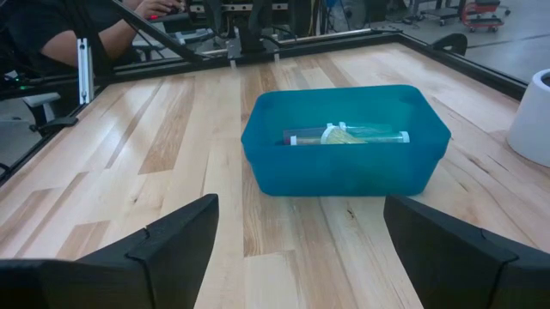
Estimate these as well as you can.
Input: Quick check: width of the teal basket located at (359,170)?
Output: 177 millimeters
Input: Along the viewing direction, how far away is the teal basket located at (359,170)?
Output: 255 millimeters
